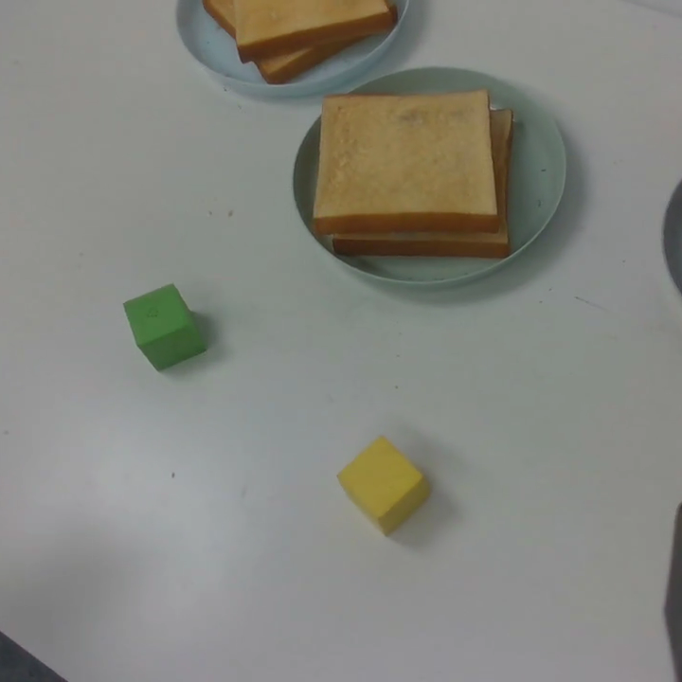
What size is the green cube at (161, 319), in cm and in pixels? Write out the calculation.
Actual size ≈ 4.8 cm
Opposite edges: (149, 292), (181, 362)
Size in the image = √((181 − 149)² + (362 − 292)²) = 77 px
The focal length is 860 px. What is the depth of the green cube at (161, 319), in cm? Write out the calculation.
Distance from the camera = focal length × actual size / size in the image = 860 × 4.8 / 77 = 53.6 cm
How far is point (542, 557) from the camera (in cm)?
47.2
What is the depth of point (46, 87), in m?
0.687
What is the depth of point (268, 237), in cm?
59.4
